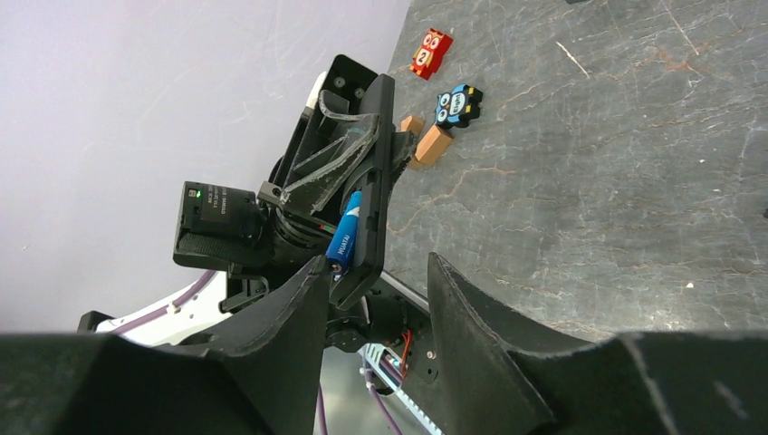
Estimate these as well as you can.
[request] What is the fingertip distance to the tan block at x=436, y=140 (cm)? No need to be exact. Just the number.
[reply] 40
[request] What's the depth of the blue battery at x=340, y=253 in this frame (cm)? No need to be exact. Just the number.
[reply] 16
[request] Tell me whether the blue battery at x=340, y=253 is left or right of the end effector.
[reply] left
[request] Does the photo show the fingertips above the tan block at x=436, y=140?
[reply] no
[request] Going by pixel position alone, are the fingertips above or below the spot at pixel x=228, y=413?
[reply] above
